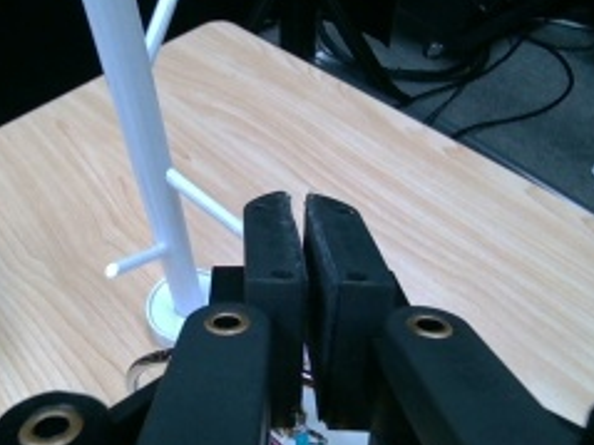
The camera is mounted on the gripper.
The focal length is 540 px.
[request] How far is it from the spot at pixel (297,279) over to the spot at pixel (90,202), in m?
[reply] ~0.401 metres.
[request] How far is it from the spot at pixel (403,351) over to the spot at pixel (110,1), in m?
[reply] ~0.176 metres.
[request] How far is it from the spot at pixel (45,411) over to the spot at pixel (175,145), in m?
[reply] ~0.445 metres.
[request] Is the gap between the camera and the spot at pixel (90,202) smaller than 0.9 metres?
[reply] Yes.
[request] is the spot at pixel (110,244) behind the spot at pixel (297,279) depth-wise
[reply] Yes.
